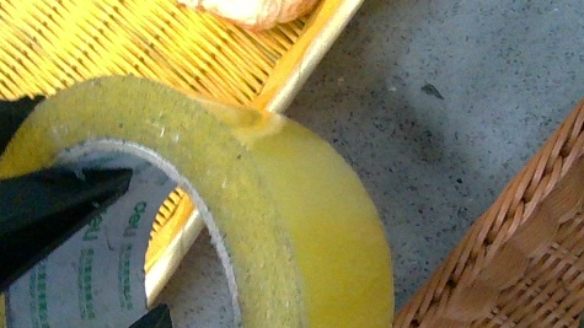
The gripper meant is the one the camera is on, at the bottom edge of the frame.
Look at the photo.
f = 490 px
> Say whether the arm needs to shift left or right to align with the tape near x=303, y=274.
Left
